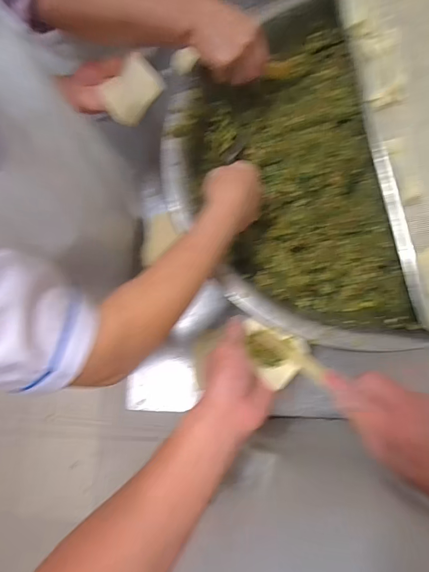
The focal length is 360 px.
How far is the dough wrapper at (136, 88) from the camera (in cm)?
51.8
